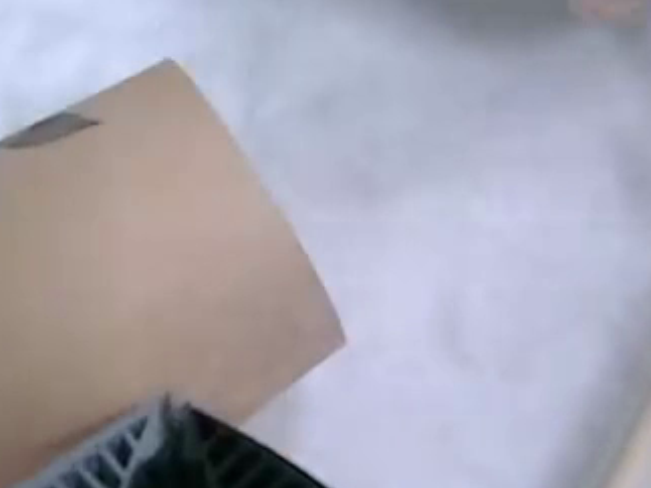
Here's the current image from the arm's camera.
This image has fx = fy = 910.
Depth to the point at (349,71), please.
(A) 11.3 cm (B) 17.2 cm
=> (B)
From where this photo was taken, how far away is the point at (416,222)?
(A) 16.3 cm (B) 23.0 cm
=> (A)
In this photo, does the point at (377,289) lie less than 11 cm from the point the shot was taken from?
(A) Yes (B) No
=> (B)
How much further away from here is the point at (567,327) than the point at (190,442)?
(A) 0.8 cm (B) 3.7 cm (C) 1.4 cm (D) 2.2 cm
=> (B)
